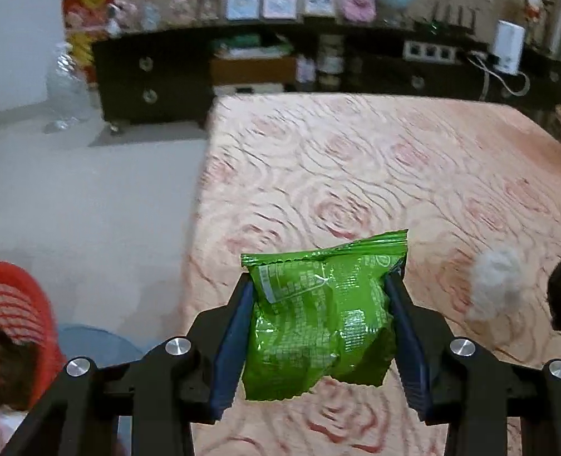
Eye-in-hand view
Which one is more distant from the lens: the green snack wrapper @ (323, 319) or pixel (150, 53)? pixel (150, 53)
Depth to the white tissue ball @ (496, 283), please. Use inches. 8.5
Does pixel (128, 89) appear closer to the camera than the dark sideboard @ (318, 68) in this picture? yes
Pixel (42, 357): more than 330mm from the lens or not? no
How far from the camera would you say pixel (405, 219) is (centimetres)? 34.4
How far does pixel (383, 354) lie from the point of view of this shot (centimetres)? 10.4
